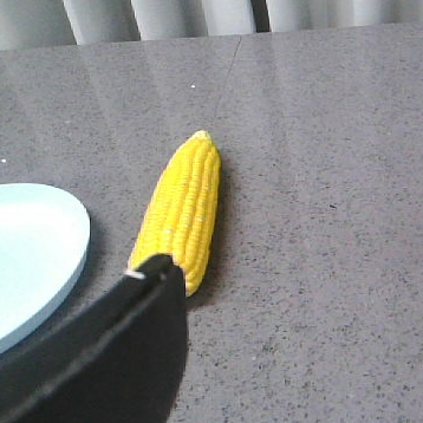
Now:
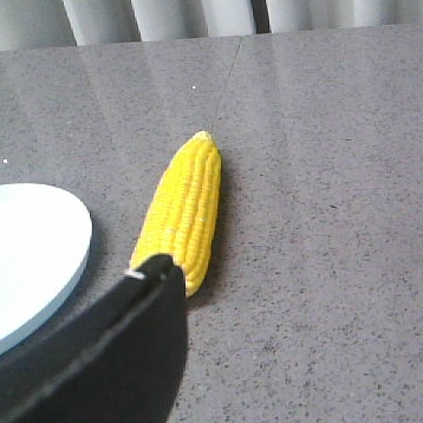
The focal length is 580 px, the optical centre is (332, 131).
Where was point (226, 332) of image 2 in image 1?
[225, 333]
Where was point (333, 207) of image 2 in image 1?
[333, 207]
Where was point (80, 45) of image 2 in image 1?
[80, 44]
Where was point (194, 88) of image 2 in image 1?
[193, 87]
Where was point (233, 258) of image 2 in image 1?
[232, 258]
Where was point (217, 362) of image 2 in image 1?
[216, 362]
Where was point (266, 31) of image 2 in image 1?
[266, 30]
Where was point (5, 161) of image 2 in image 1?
[3, 160]
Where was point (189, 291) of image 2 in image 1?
[188, 291]
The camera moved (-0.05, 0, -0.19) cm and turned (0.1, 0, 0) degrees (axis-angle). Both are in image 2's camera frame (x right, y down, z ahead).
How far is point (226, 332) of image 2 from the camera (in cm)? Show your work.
Same point in image 1: (225, 333)
Lens distortion: small
Without the rotation = (225, 333) rotated by (-0.1, 0, 0) degrees = (225, 334)
Shift in y = 334 − 332 = 2 px, too small to triangulate
Estimated depth ≈ 37.3 cm
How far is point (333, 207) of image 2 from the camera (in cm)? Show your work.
Same point in image 1: (333, 207)
Lens distortion: small
Without the rotation = (333, 207) rotated by (-0.1, 0, 0) degrees = (333, 208)
Shift in y = 208 − 207 = 1 px, too small to triangulate
Estimated depth ≈ 46.6 cm
